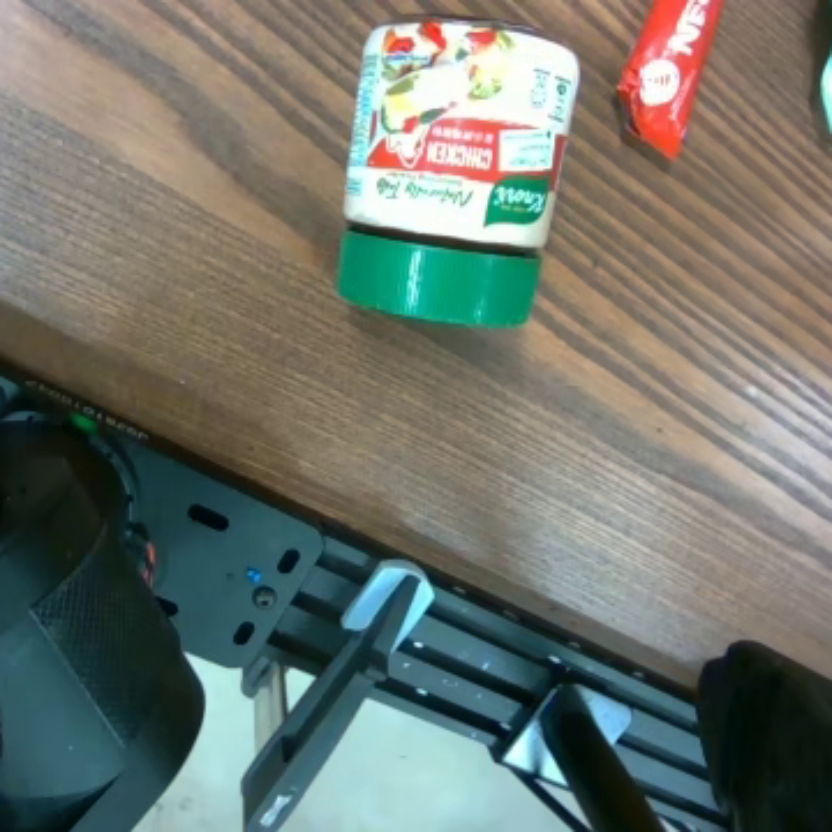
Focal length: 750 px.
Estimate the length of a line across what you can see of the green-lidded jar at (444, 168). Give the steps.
True size ≈ 6.3 cm
Edge pixels: (349, 155), (555, 184)
Size in pixels = √((555 - 349)² + (184 - 155)²) = 208 px
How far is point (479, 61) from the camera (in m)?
0.20
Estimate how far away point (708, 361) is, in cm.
31.7
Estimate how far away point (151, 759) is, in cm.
14.7
